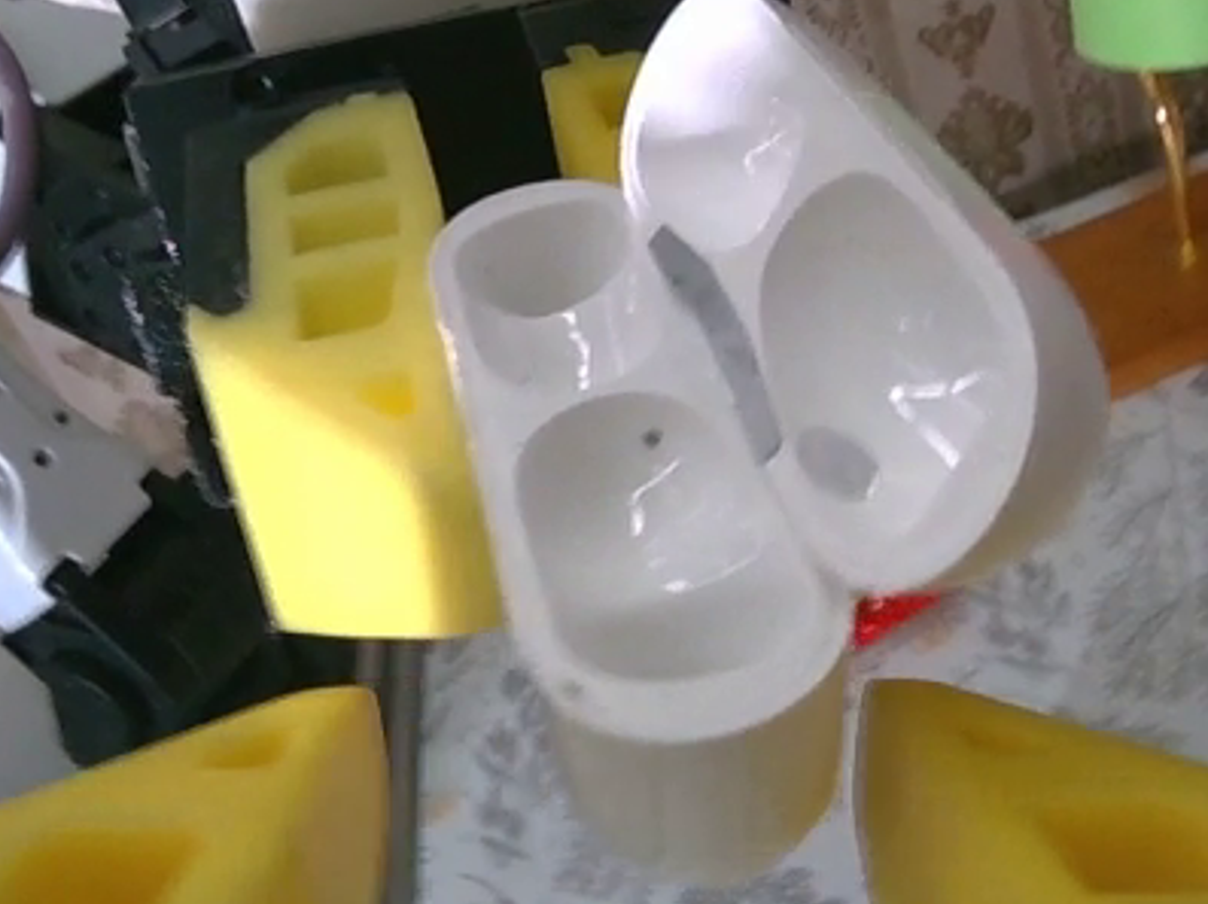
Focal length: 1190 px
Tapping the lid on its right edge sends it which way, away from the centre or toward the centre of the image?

toward the centre

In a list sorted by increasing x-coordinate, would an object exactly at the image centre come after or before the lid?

before

